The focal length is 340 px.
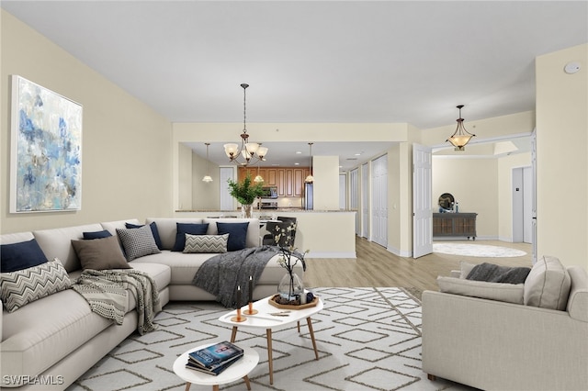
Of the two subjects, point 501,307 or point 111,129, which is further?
point 111,129

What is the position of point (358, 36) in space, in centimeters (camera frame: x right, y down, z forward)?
(63, -156, 334)

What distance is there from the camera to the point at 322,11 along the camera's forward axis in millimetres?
2912

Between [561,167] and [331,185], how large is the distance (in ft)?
18.7

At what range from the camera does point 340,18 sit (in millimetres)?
3027

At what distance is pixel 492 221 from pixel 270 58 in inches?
373

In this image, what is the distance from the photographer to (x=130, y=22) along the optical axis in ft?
10.1

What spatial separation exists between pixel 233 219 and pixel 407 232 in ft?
13.1

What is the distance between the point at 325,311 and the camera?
3.58 metres

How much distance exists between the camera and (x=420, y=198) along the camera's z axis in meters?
7.17

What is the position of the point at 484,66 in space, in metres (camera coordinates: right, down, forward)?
(2.29, -1.55, 4.11)

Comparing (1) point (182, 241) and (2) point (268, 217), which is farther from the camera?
(2) point (268, 217)

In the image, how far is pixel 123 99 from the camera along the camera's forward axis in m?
4.91

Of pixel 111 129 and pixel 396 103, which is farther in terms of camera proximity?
pixel 396 103

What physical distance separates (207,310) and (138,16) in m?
2.90

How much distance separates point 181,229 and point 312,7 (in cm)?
310

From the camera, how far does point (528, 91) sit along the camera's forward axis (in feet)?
16.3

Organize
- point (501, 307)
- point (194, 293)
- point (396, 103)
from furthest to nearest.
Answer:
point (396, 103), point (194, 293), point (501, 307)

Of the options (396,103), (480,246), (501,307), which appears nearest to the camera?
(501,307)

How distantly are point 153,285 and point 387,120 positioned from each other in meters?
5.36

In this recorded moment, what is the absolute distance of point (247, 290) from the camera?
3660mm

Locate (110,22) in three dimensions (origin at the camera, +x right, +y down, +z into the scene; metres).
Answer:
(-1.66, -1.57, 3.10)

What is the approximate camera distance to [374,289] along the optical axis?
4512mm
